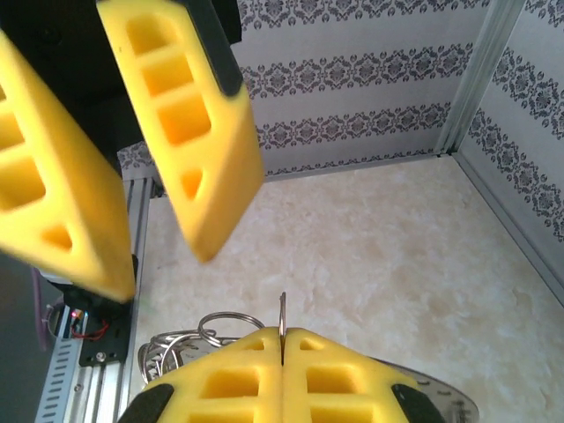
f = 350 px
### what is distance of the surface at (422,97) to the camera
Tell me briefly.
Along the camera's viewing axis, the surface at (422,97) is 76.2 cm out.

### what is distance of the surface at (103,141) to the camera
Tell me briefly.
Along the camera's viewing axis, the surface at (103,141) is 12.4 cm out.

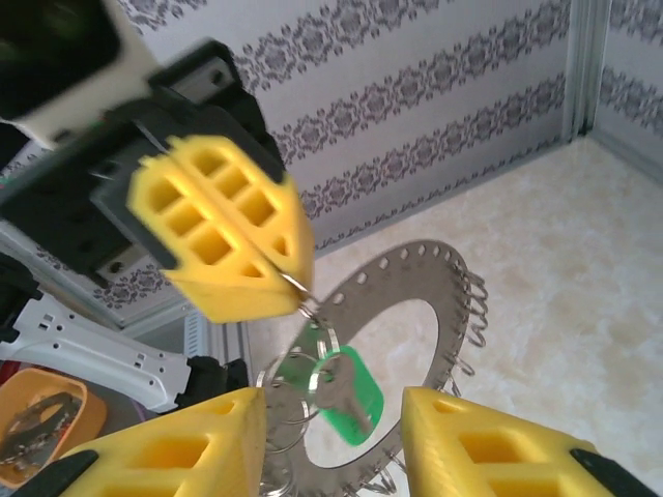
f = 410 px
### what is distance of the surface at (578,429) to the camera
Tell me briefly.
Along the camera's viewing axis, the surface at (578,429) is 45.8 cm out.

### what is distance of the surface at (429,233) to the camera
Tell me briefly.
Along the camera's viewing axis, the surface at (429,233) is 72.4 cm out.

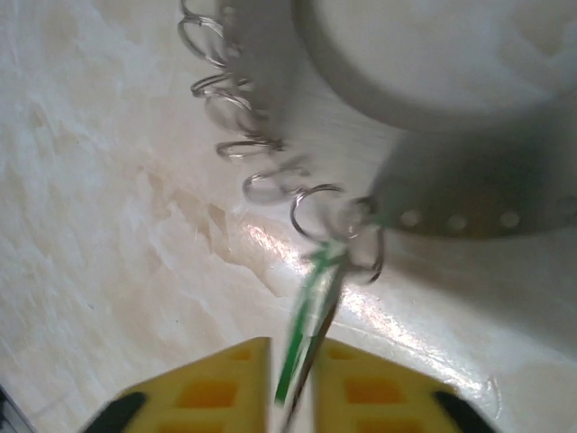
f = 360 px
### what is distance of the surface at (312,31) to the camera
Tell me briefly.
Along the camera's viewing axis, the surface at (312,31) is 10.9 cm out.

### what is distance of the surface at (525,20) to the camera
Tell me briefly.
Along the camera's viewing axis, the surface at (525,20) is 8.4 cm out.

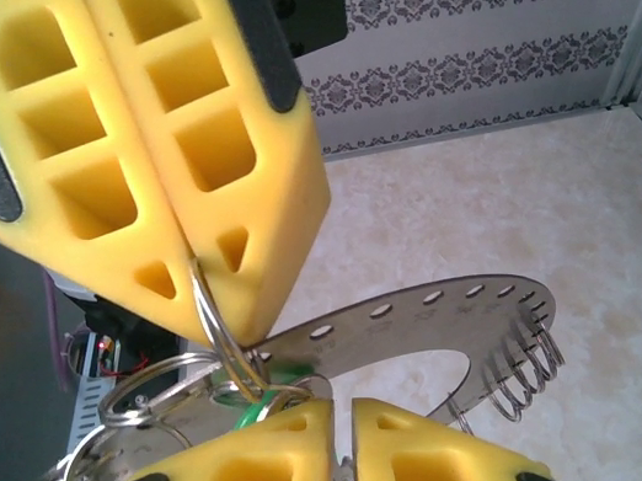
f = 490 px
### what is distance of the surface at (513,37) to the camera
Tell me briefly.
Along the camera's viewing axis, the surface at (513,37) is 70.7 cm out.

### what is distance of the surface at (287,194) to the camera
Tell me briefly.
Along the camera's viewing axis, the surface at (287,194) is 7.3 cm out.

